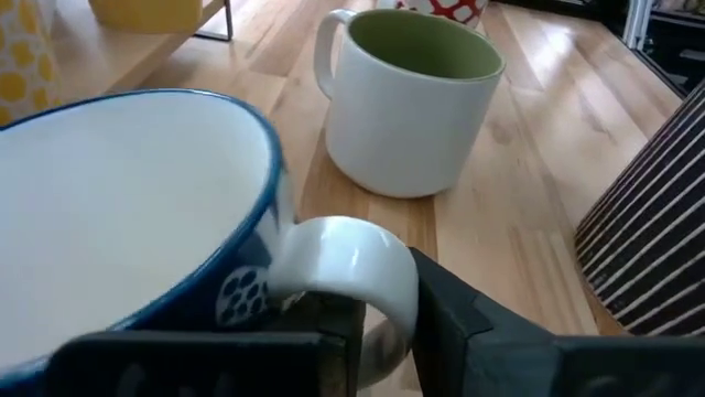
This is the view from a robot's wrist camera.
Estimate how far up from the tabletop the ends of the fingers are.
approximately 7.8 centimeters
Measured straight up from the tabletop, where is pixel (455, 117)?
approximately 6.9 centimeters
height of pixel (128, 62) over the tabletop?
approximately 4.6 centimeters
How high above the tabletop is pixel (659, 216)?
approximately 6.2 centimeters
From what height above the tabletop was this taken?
approximately 16.8 centimeters
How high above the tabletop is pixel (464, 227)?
approximately 0.0 centimeters
